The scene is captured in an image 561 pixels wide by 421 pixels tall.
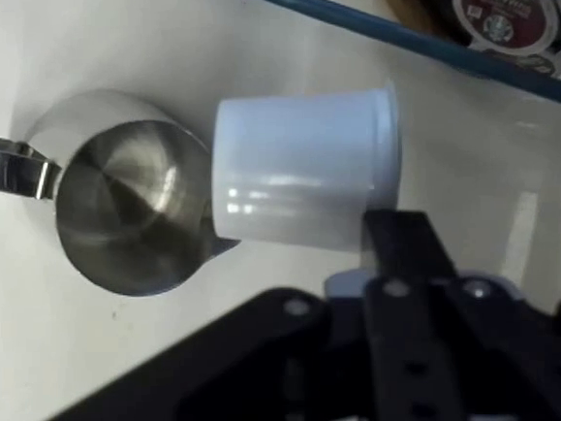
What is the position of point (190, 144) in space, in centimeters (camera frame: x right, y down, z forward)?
(-3.3, -2.4, 25.4)

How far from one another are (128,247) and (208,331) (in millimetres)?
142

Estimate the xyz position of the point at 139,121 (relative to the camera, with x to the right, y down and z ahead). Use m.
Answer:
(-0.050, -0.031, 0.246)

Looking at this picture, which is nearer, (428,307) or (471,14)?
(428,307)

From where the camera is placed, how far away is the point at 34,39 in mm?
313

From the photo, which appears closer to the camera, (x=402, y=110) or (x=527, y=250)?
(x=402, y=110)

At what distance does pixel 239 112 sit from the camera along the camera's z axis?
182mm

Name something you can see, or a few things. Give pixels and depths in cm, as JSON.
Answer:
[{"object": "white coffee pod", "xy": [301, 169], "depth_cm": 17.4}]

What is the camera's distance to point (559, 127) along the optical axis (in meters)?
0.454

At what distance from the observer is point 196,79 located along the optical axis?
34.7cm

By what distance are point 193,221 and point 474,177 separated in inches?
9.16

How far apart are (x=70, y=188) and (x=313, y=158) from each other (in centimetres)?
10.4

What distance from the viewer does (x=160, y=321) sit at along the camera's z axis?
0.368 meters

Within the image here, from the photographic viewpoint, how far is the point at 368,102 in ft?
0.581

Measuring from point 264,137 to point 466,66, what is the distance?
0.130 metres

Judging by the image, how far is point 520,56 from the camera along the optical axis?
1.081 feet

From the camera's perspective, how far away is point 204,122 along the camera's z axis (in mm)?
354

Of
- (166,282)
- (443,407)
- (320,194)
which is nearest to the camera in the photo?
(443,407)
